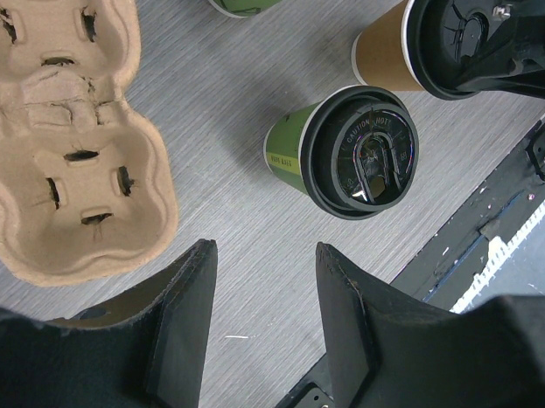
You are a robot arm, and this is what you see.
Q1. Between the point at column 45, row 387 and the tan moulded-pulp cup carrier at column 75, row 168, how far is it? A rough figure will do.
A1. 0.23 m

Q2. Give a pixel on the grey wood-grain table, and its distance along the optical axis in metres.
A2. column 247, row 230, 0.33 m

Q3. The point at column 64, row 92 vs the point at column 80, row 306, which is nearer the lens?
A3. the point at column 64, row 92

